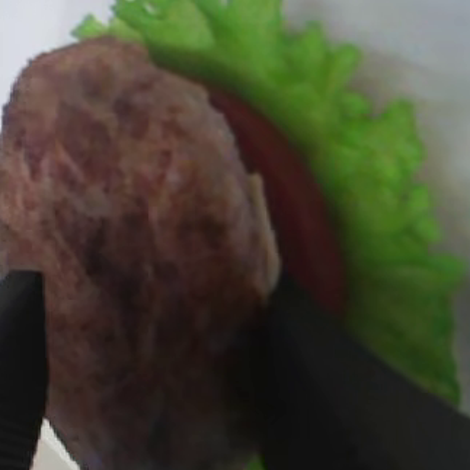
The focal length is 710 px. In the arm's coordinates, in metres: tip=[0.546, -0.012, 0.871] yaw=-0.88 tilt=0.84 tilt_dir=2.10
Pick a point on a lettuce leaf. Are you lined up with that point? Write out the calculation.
Lettuce leaf: pixel (227, 38)
Spot straight below the gripper: (149, 307)
Offset right in the image ≈ -0.008 m, after correcting for the viewing angle (in raw pixels, the point is right of the landing spot)
Offset up in the image ≈ 0.045 m
Image right, in the arm's axes = (cos(yaw), sin(yaw)) = (cos(-0.88), sin(-0.88)) = (0.637, -0.771)
Image up, in the arm's axes = (-sin(yaw), cos(yaw)) = (0.771, 0.637)
Move = offset right × image right + offset up × image up = -0.008 × (0.637, -0.771) + 0.045 × (0.771, 0.637) = (0.030, 0.035) m
New position = tip + move = (0.546, -0.012) + (0.030, 0.035) = (0.576, 0.023) m
Distance to move = √(0.030² + 0.035²) = 0.046 m
Lined up (within 0.02 m)? 0.046 ≥ 0.02, so no
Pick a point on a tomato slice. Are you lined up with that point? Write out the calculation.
Tomato slice: pixel (301, 220)
Spot straight below the gripper: (149, 307)
Offset right in the image ≈ 0.015 m
Offset up in the image ≈ 0.015 m
Image right, in the arm's axes = (cos(yaw), sin(yaw)) = (cos(-0.88), sin(-0.88)) = (0.637, -0.771)
Image up, in the arm's axes = (-sin(yaw), cos(yaw)) = (0.771, 0.637)
Move = offset right × image right + offset up × image up = 0.015 × (0.637, -0.771) + 0.015 × (0.771, 0.637) = (0.021, -0.002) m
New position = tip + move = (0.546, -0.012) + (0.021, -0.002) = (0.567, -0.014) m
Distance to move = √(0.021² + (-0.002)²) = 0.021 m
Lined up (within 0.02 m)? 0.021 ≥ 0.02, so no
